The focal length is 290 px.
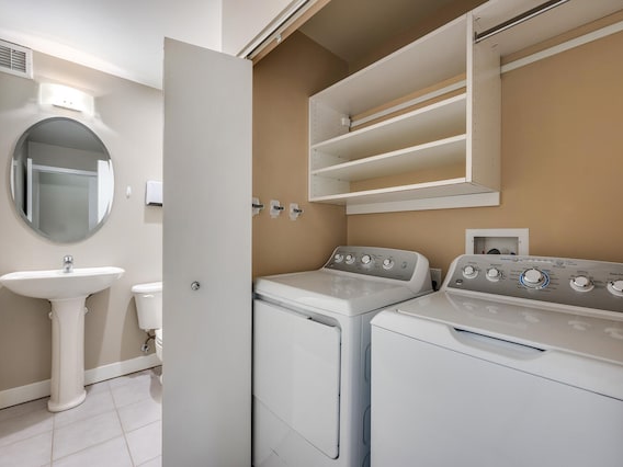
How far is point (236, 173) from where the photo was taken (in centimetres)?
144

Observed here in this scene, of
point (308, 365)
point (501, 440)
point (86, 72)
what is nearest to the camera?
point (501, 440)

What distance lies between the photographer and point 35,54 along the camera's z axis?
7.05 feet

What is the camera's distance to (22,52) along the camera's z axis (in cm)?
208

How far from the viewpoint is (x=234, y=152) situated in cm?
142

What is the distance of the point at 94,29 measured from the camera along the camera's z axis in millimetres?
1914

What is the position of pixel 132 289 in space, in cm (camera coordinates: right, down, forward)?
(-158, 50, 253)

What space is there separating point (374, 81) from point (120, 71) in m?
2.22

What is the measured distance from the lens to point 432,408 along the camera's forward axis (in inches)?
32.6

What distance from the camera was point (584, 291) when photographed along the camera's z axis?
3.31 ft

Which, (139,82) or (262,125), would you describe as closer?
(262,125)

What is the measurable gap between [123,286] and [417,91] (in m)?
2.77

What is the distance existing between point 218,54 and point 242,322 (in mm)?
1330

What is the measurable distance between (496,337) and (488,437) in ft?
0.82

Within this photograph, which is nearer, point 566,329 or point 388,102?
point 566,329

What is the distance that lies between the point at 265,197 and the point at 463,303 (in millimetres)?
1165

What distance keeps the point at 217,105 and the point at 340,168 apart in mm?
749

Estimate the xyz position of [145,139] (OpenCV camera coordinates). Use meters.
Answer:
(-1.53, -0.86, 2.64)

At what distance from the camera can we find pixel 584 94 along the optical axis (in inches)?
47.8

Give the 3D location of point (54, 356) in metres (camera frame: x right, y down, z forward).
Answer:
(-1.87, 0.90, 2.09)

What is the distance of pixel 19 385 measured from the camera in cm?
212

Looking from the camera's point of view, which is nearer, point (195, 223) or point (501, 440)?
point (501, 440)

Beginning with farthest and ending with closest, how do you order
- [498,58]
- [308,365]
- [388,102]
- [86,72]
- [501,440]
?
[86,72] > [388,102] > [498,58] > [308,365] > [501,440]
